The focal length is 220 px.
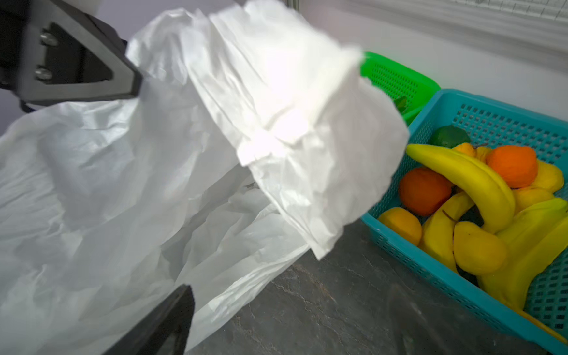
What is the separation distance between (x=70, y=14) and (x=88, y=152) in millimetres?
80

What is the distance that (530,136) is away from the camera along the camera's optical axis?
1.223ft

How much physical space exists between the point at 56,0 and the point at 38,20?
0.053ft

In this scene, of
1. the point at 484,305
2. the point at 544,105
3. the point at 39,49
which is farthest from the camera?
the point at 544,105

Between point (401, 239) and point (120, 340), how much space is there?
275 mm

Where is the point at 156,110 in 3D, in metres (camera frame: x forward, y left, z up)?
(0.154, 0.088, 0.043)

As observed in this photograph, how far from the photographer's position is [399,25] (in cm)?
48.0

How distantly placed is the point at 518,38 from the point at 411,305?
19.80 inches

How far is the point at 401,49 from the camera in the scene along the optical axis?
0.500 metres

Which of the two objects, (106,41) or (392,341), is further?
(392,341)

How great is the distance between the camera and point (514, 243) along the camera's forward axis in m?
0.287

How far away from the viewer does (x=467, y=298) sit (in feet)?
0.736

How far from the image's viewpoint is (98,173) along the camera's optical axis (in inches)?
6.04

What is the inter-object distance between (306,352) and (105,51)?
36.1cm

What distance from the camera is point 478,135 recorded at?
420mm

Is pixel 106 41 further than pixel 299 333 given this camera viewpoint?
No

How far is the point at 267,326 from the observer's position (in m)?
0.319

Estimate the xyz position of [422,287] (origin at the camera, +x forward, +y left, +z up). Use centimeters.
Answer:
(32.3, -20.6, -15.2)

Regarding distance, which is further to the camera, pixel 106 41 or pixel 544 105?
pixel 544 105

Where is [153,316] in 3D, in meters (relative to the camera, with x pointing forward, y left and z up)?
(0.075, 0.043, -0.043)

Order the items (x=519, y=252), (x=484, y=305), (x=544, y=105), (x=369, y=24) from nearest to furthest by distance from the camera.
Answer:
(x=484, y=305) → (x=519, y=252) → (x=544, y=105) → (x=369, y=24)

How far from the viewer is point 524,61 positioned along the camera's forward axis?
1.150 ft

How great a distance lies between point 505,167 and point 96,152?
1.698 ft
